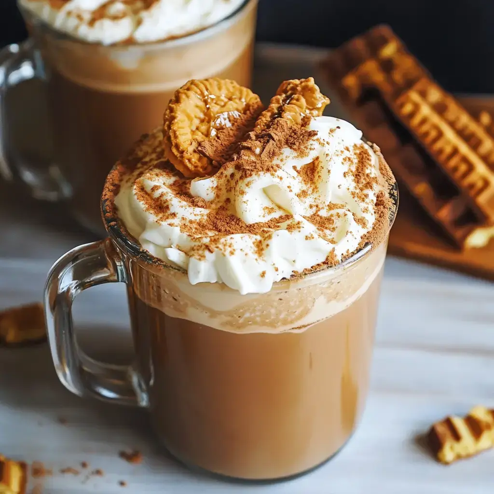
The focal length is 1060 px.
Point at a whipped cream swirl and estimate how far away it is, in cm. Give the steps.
Pixel: (265, 211)
Opposite edges: (132, 235), (384, 187)
Size in pixels = sqrt((384 - 132)**2 + (235 - 187)**2) = 257 px
Real size ~ 7.6 cm
Distance from the camera = focal length * real size / size in pixels = 1060 * 7.6 / 257 = 31.3 cm
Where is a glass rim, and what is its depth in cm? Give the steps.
Pixel: (155, 262)
Opposite edges: (110, 237), (387, 234)
Size in pixels = sqrt((387 - 110)**2 + (237 - 234)**2) = 277 px
Real size ~ 8.3 cm
Distance from the camera = focal length * real size / size in pixels = 1060 * 8.3 / 277 = 31.8 cm
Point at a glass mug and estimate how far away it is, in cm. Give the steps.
Pixel: (227, 356)
Opposite edges: (47, 314), (366, 386)
Size in pixels = sqrt((366 - 47)**2 + (386 - 314)**2) = 327 px
Real size ~ 10.3 cm
Distance from the camera = focal length * real size / size in pixels = 1060 * 10.3 / 327 = 33.4 cm
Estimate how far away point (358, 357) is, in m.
0.347
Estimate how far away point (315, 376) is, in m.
0.332
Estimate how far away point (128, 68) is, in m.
0.410
